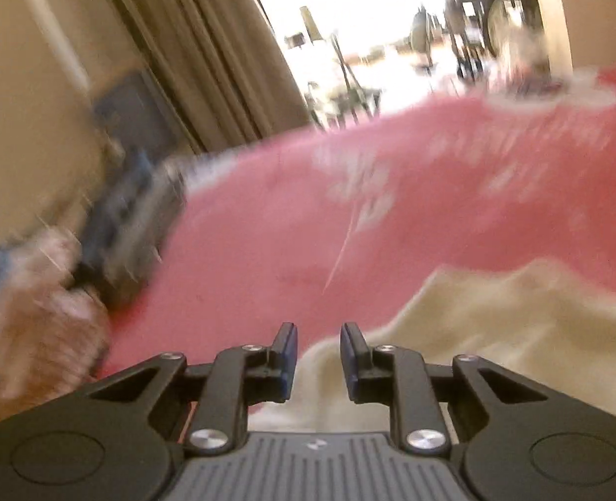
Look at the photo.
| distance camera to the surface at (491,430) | 2.3 in |
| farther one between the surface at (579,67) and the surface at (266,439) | the surface at (579,67) |
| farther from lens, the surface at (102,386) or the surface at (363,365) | the surface at (363,365) |
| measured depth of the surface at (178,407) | 3.0 in |
